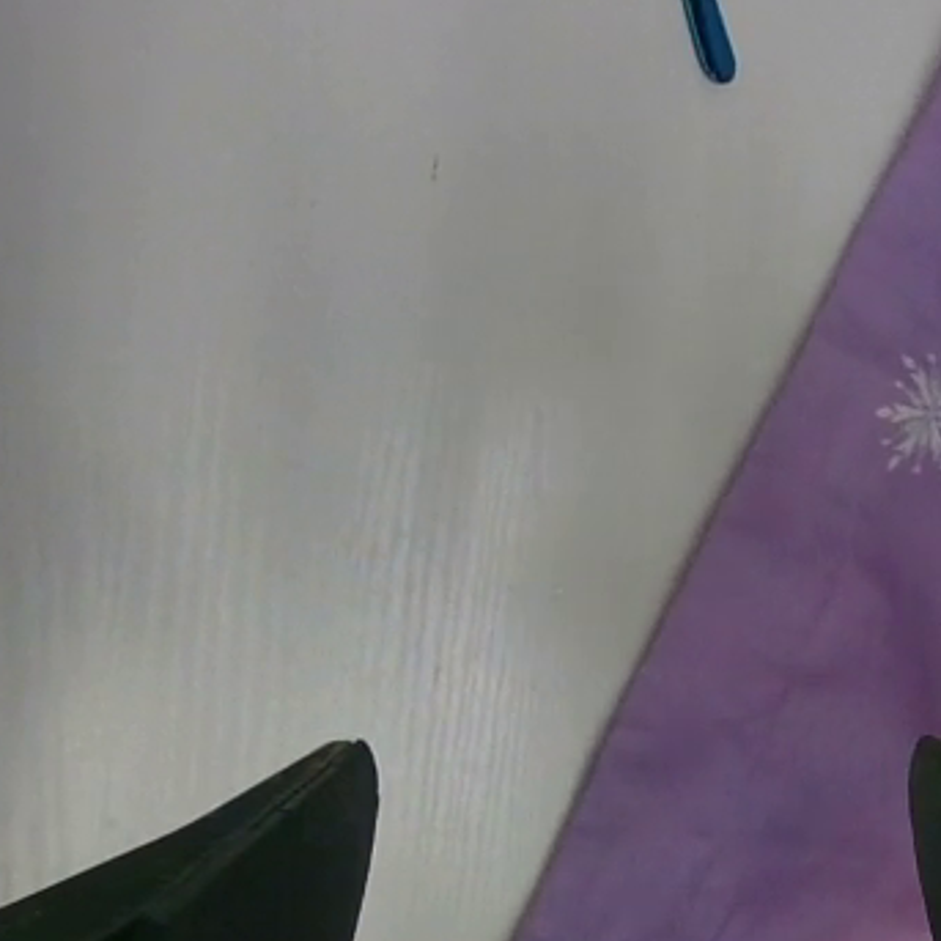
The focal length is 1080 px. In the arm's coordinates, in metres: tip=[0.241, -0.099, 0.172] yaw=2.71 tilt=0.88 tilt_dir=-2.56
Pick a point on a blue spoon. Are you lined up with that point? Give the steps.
Blue spoon: at (711, 42)
Spot straight below the gripper: (330, 625)
Gap right in the picture ≈ 0.112 m
Gap up in the picture ≈ 0.157 m
Picture right, in the arm's axes = (cos(yaw), sin(yaw)) = (cos(2.71), sin(2.71)) = (-0.908, 0.418)
Picture up, in the arm's axes = (-sin(yaw), cos(yaw)) = (-0.418, -0.908)
Move = gap right × picture right + gap up × picture up = 0.112 × (-0.908, 0.418) + 0.157 × (-0.418, -0.908) = (-0.167, -0.096) m
New position = tip + move = (0.241, -0.099) + (-0.167, -0.096) = (0.074, -0.195) m
Length of the move = √((-0.167)² + (-0.096)²) = 0.193 m
Lined up (within 0.02 m)? 0.193 ≥ 0.02, so no
